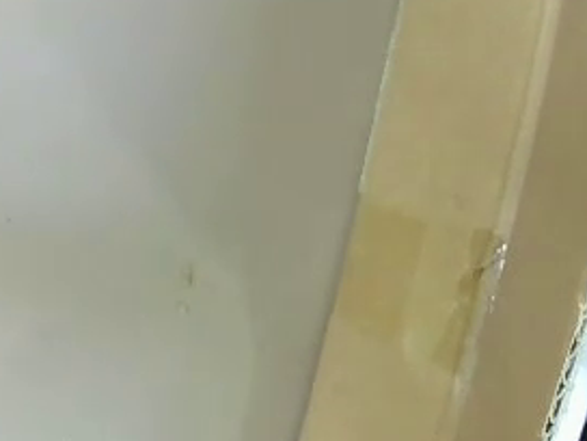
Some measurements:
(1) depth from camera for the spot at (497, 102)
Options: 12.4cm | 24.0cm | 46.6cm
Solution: 24.0cm
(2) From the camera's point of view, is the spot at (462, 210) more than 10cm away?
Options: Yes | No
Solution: Yes
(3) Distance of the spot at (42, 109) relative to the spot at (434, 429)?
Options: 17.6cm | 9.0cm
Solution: 17.6cm
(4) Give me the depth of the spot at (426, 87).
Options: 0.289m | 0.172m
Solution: 0.289m
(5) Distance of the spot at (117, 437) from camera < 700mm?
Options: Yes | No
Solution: Yes
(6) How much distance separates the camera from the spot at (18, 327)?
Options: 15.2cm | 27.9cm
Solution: 27.9cm
